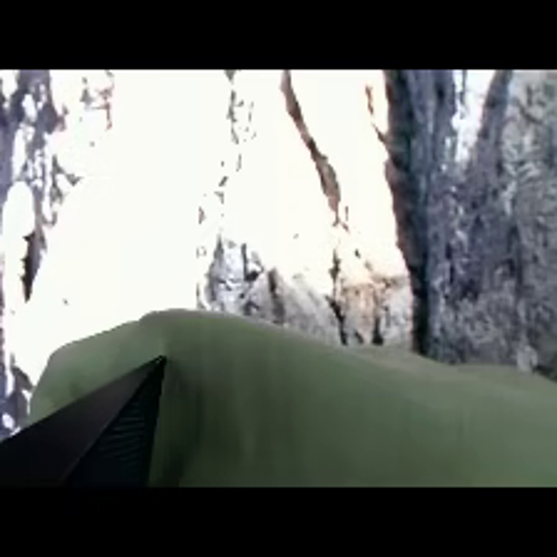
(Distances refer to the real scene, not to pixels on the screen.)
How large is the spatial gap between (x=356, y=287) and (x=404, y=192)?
4.9 centimetres

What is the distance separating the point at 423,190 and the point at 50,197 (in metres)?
0.17

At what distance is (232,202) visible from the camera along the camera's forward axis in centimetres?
27.8

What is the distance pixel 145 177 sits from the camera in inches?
10.83

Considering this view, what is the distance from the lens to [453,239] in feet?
0.92

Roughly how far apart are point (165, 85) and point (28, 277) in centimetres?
10.9

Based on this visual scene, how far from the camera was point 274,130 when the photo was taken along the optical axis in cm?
27.2

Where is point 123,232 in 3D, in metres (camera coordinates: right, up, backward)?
(-0.064, 0.026, -0.279)

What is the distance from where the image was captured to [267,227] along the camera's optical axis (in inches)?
11.03

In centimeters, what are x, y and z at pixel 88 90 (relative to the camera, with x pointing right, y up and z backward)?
(-7.7, 8.8, -26.7)

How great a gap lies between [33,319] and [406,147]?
19.1 cm

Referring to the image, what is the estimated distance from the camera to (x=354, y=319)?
0.934 feet

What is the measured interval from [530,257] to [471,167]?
5.1cm

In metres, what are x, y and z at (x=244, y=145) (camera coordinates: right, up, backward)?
(-0.007, 0.065, -0.273)

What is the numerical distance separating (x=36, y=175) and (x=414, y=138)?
173mm

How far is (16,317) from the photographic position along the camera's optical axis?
0.28 metres

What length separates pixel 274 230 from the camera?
28.0 centimetres

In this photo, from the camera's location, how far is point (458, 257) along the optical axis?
28.0 centimetres
